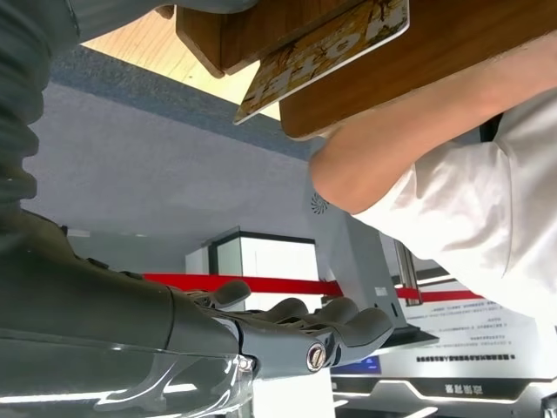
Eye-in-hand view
Q1. How far do you reckon the surface at (479, 234) is from the surface at (448, 249)? Report lengths in cm. Just the number.
A1. 5

Q2. From this vantage point, how far off is the surface at (484, 233)? Report lengths in cm. Just the number.
A2. 51

Q3. What's the as-the-crow-flies distance from the surface at (460, 172) to the surface at (484, 233)? Report lengths in cm. Just the number.
A3. 10

